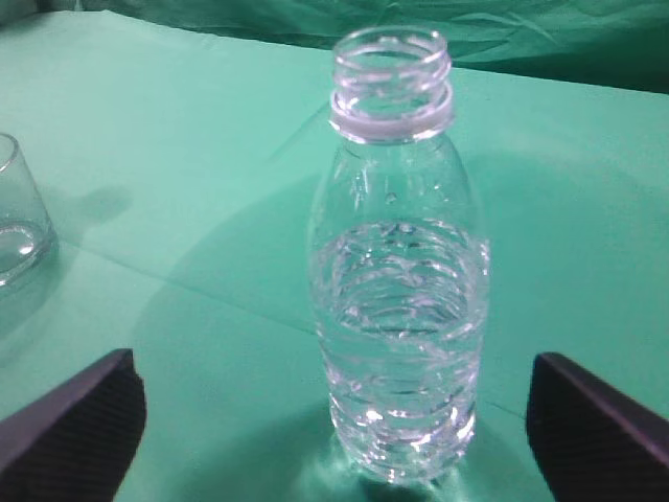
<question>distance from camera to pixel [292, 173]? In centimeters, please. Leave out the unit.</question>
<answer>41.8</answer>
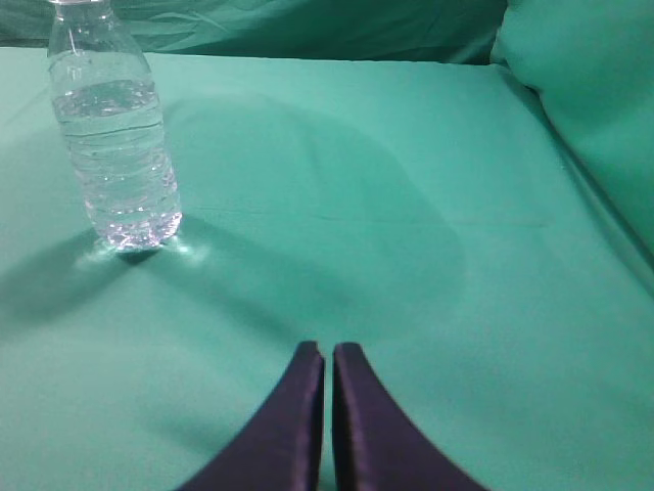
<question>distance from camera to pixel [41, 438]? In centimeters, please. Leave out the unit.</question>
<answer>24.3</answer>
